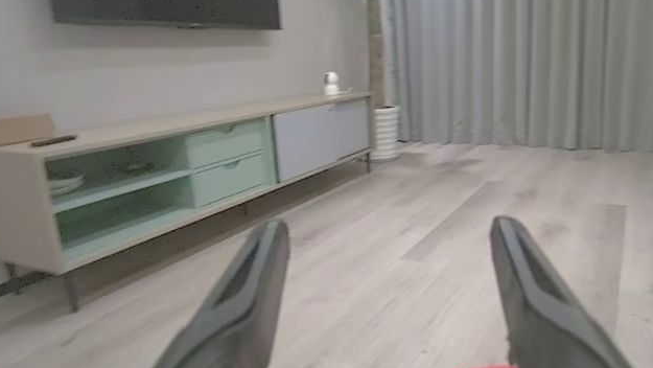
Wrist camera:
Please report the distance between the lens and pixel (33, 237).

163.6 centimeters

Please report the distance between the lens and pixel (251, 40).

274.4 centimeters

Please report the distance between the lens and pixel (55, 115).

194.4 centimeters

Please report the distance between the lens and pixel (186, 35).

239.6 centimeters

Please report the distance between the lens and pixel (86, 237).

179.7 centimeters

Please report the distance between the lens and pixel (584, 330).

7.3 centimeters

